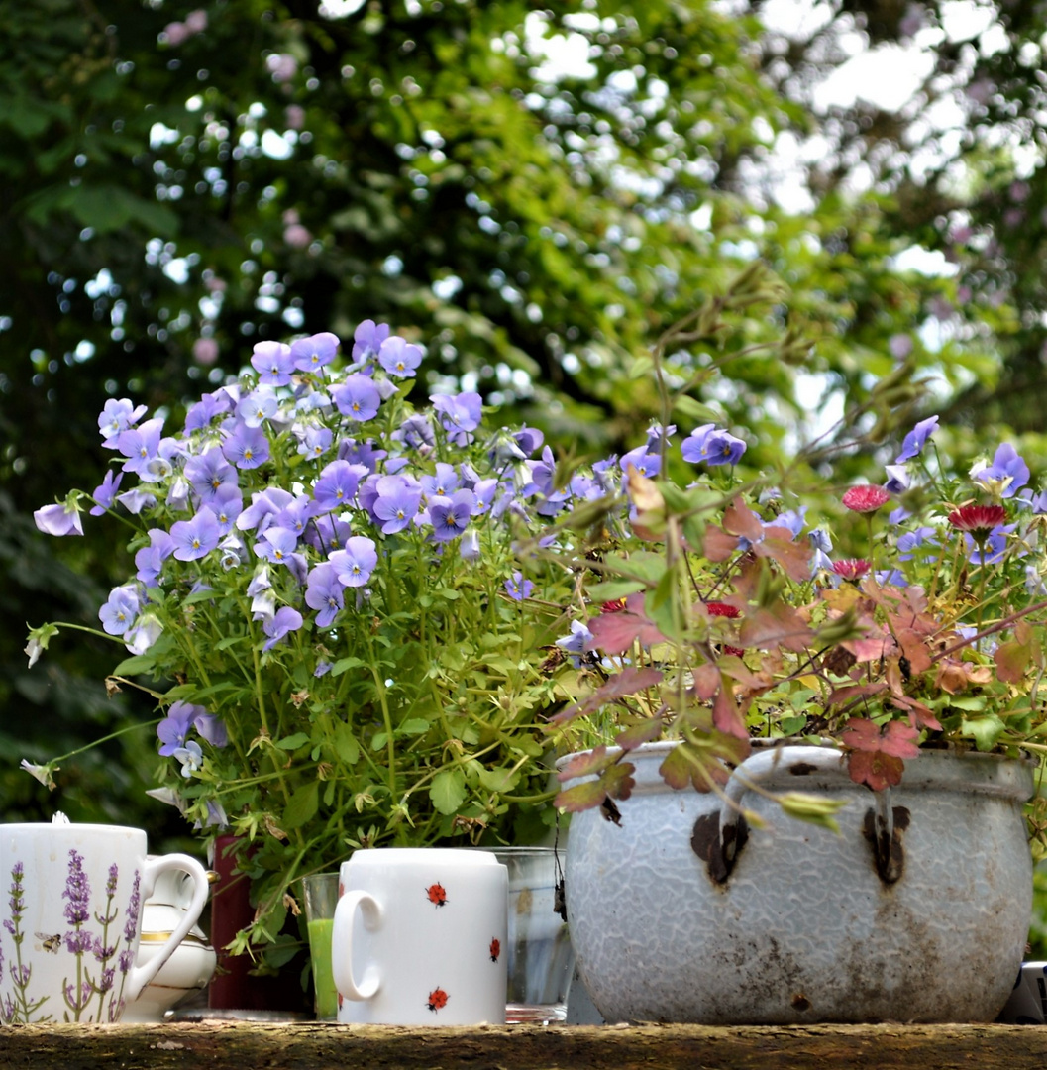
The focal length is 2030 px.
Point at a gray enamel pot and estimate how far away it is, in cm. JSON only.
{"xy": [806, 894], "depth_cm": 101.5}
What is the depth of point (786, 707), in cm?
108.8
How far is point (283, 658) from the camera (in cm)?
126.1
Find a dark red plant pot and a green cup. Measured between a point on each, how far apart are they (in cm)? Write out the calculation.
Dark red plant pot: pixel (238, 966), depth ≈ 126.5 cm
Green cup: pixel (321, 939), depth ≈ 113.9 cm
Difference across the image ≈ 7.7 cm
Depth difference = 126.5 - 113.9 = 12.6 cm
Distance = √(difference across the image² + depth difference²) = √(7.7² + 12.6²) = 14.8 cm
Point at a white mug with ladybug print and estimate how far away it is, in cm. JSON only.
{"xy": [420, 937], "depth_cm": 107.7}
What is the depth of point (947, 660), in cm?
106.6
